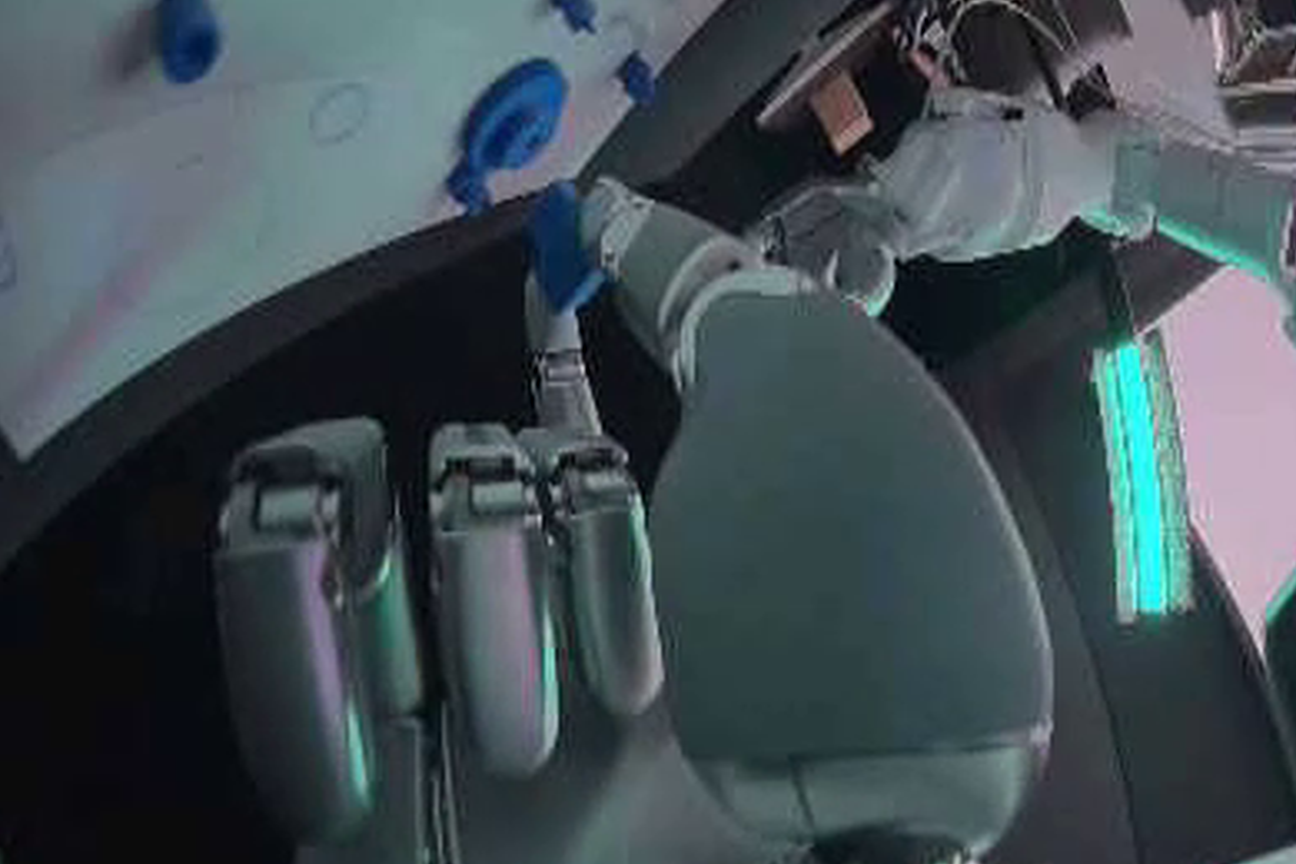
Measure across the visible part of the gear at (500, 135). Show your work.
Real size ≈ 7.7 cm
Endpoints: (449, 187), (561, 74)
Apparent size = √((561 - 449)² + (187 - 74)²) = 159 px
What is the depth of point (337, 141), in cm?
12.9
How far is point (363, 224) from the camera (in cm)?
18.3
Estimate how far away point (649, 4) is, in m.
0.217
